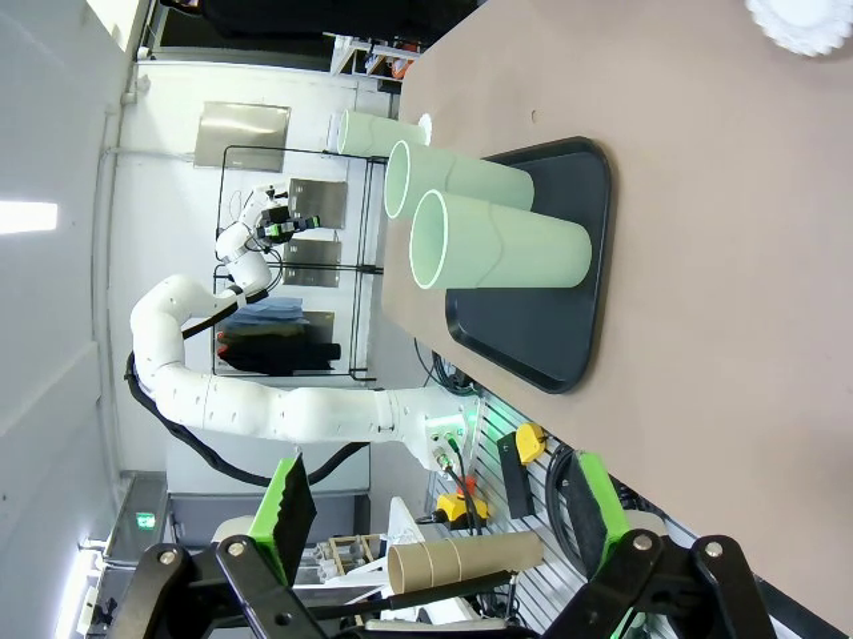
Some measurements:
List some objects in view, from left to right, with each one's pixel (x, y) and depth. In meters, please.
green exit sign: [144, 521], 3.878 m
black garment: [271, 356], 4.160 m
light green cup: [364, 135], 0.828 m
brown cardboard tube: [409, 566], 0.658 m
light green cup: [412, 169], 0.469 m
brown cardboard tube: [445, 567], 0.669 m
light green cup: [457, 241], 0.381 m
brown cardboard tube: [511, 551], 0.722 m
black tray: [545, 337], 0.514 m

